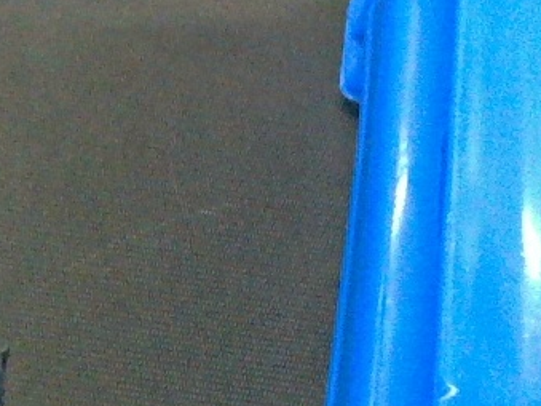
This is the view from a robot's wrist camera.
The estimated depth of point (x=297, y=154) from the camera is 27 cm.
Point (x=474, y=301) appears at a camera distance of 9 cm.
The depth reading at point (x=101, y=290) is 24 cm.
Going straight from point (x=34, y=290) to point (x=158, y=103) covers 9 cm.
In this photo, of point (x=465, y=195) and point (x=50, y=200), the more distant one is point (x=50, y=200).
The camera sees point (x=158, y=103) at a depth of 28 cm.
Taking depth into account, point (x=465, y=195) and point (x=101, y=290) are 18 cm apart.
